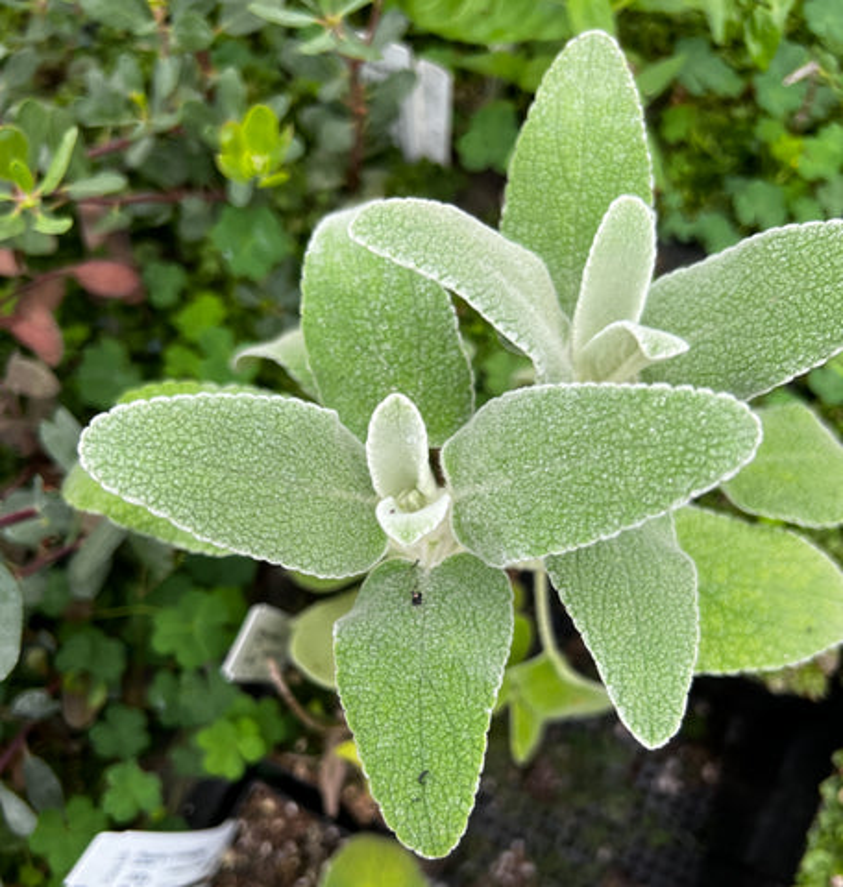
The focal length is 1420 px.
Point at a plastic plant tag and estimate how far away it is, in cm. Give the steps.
Pixel: (418, 104)
Edge pixels: (396, 43), (442, 165)
Span in pixels = sqrt((442 - 396)**2 + (165 - 43)**2) = 130 px
Real span ~ 5.1 cm
Distance = focal length * real span / span in pixels = 1420 * 5.1 / 130 = 55.7 cm
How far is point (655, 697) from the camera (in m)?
0.379
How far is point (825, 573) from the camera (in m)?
0.458
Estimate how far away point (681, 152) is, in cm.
55.0
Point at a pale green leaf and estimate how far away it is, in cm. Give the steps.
Pixel: (586, 462)
Edge pixels: (453, 496), (757, 422)
Span in pixels = sqrt((757 - 453)**2 + (496 - 422)**2) = 313 px
Real span ~ 8.0 cm
Distance = focal length * real span / span in pixels = 1420 * 8.0 / 313 = 36.3 cm
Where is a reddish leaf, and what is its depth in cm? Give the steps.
Pixel: (108, 279)
Edge pixels: (65, 268), (139, 289)
Span in pixels = sqrt((139 - 65)**2 + (289 - 268)**2) = 77 px
Real span ~ 2.8 cm
Distance = focal length * real span / span in pixels = 1420 * 2.8 / 77 = 51.6 cm
